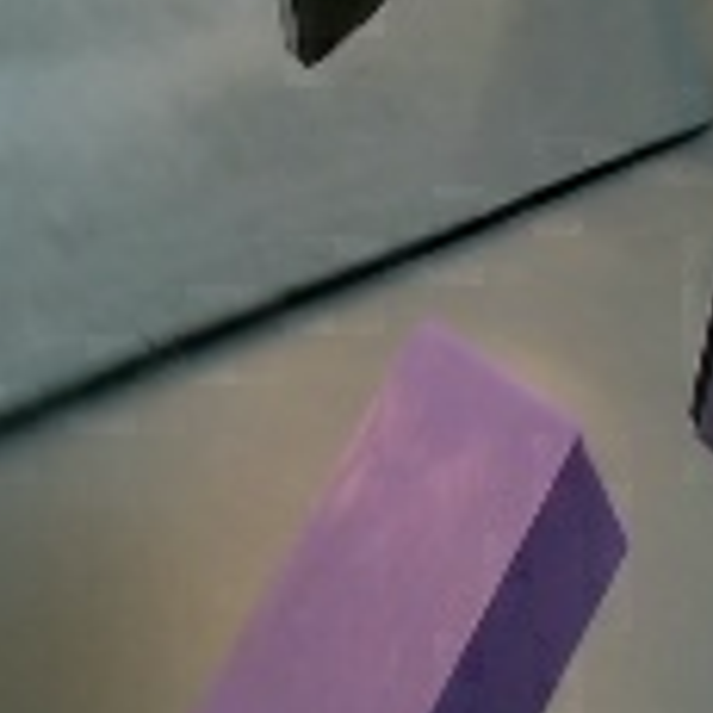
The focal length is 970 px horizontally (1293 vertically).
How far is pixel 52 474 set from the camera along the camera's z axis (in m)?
0.28

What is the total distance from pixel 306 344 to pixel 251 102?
0.248ft

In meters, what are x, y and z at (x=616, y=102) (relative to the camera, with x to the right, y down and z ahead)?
(0.134, -0.098, 0.486)

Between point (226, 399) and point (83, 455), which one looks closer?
point (83, 455)

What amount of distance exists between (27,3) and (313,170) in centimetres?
10.4

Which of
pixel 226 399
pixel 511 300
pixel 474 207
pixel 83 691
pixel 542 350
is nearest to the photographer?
pixel 83 691

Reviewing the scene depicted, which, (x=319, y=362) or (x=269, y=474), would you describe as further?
(x=319, y=362)

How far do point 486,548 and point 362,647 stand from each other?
1.9 centimetres

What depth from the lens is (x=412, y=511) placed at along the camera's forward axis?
12.9cm

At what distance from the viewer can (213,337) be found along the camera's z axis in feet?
1.10

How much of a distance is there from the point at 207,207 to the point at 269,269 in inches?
1.03

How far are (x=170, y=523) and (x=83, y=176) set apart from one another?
0.10 metres

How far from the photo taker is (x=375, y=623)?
125mm

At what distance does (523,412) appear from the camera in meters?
0.13

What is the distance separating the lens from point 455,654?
11.8 centimetres

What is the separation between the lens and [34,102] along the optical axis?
1.047 ft

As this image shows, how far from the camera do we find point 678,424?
1.022 feet

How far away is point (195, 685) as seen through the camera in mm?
223

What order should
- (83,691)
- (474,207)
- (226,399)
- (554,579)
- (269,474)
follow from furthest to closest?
1. (474,207)
2. (226,399)
3. (269,474)
4. (83,691)
5. (554,579)

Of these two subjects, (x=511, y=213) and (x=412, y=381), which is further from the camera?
(x=511, y=213)

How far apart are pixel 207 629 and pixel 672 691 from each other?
113 mm

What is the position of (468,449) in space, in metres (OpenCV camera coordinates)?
(0.015, 0.009, 0.129)

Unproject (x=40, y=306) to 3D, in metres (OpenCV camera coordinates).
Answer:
(-0.093, -0.011, 0.300)
